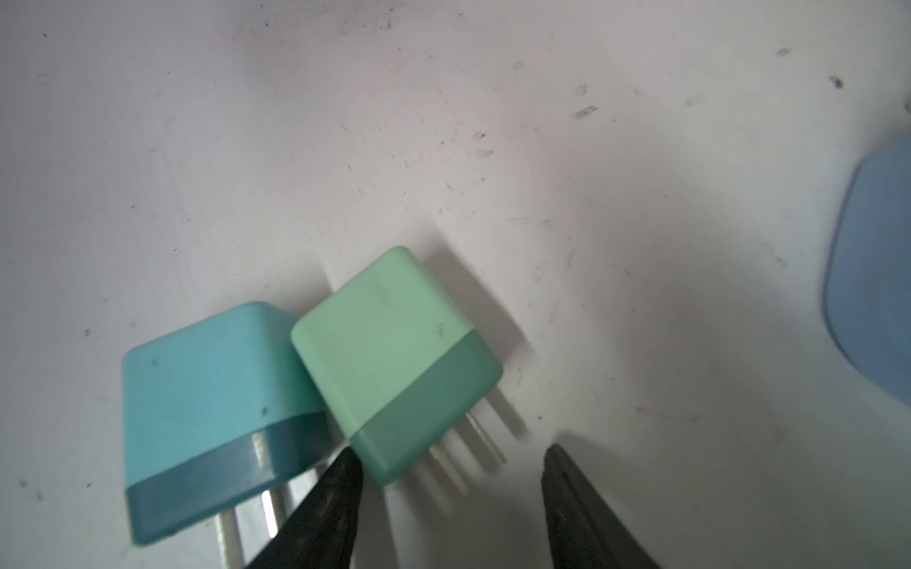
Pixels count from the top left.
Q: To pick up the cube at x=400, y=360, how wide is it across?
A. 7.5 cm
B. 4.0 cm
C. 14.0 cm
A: B. 4.0 cm
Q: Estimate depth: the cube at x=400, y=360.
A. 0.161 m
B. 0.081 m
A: B. 0.081 m
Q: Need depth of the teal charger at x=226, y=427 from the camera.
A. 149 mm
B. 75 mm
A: B. 75 mm
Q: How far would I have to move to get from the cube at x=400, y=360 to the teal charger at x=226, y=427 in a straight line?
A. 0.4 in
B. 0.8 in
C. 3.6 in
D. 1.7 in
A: D. 1.7 in
